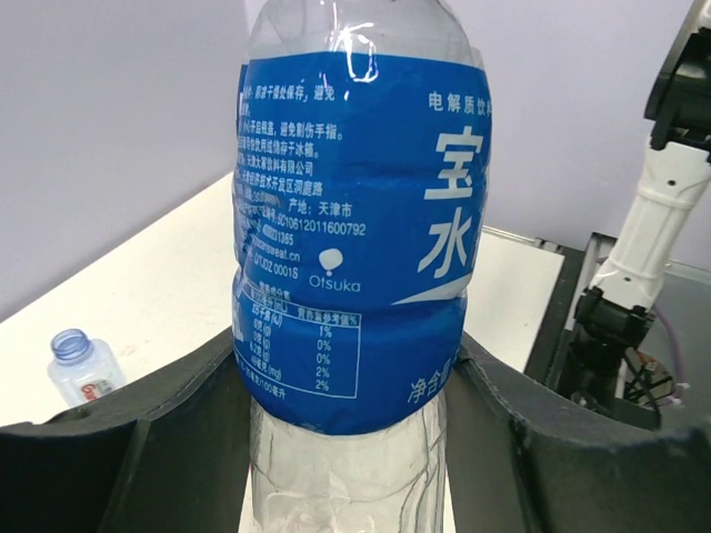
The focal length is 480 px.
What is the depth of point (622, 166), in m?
0.765
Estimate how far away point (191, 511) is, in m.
0.085
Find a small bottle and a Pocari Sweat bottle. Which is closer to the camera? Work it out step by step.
Small bottle: pixel (83, 371), depth ~ 44.7 cm
Pocari Sweat bottle: pixel (364, 99), depth ~ 7.5 cm
Depths: 7.5 < 44.7
Closer: Pocari Sweat bottle
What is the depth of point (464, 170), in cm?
8.6
